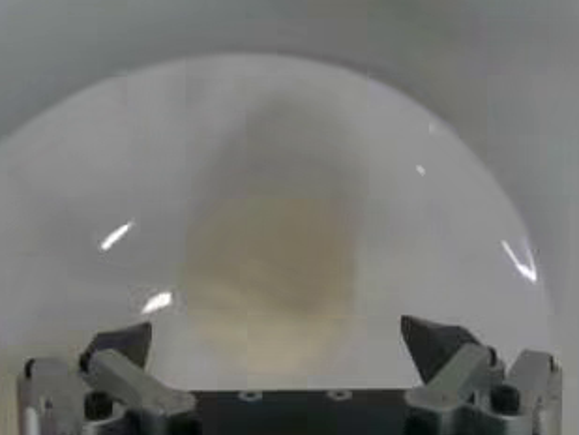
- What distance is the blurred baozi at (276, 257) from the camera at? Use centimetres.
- 28.0 cm from the camera.
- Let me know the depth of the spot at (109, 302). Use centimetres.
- About 25.6 cm from the camera.
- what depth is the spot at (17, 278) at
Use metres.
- 0.238 m from the camera.
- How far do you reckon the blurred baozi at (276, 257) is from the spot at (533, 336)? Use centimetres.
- 14.7 cm or so.
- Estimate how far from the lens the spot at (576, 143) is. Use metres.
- Depth: 0.338 m.
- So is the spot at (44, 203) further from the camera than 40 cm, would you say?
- No.
